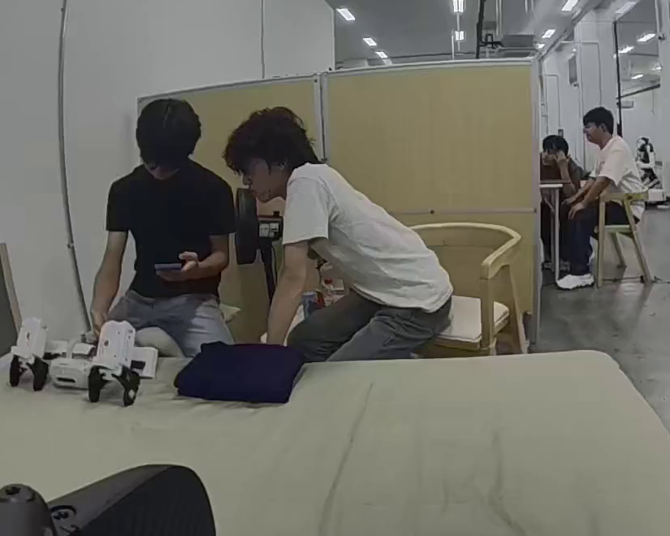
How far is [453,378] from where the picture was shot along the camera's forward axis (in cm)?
106.5

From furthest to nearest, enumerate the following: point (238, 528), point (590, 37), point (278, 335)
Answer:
point (590, 37) > point (278, 335) > point (238, 528)

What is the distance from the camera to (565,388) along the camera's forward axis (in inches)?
36.24

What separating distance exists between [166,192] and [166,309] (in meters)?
0.386

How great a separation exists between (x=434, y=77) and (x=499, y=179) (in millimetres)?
554

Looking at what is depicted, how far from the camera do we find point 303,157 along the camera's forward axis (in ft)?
4.516

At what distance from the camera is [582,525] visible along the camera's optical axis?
532 millimetres

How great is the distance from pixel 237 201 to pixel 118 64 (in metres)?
1.024

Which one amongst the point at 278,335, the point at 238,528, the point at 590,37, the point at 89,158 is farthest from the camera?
the point at 590,37

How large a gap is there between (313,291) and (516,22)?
20.899ft

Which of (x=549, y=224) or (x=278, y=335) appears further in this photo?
(x=549, y=224)

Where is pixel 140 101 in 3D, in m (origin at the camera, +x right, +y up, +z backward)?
(-1.080, 0.842, -2.281)

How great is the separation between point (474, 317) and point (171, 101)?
1.244 metres

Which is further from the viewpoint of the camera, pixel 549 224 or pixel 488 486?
pixel 549 224

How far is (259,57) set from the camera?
147.28 inches

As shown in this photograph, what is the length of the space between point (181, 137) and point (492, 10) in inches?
258.34

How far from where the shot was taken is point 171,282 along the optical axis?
1.585m

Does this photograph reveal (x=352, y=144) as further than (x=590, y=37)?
No

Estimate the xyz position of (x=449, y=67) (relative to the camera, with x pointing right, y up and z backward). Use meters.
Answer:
(0.474, 0.893, -1.884)

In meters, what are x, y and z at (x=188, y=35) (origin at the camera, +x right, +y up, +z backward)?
(-1.028, 1.456, -2.726)

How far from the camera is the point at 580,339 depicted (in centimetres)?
218.3

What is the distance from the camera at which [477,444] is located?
2.585 ft

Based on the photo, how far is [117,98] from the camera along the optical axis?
2.160 metres
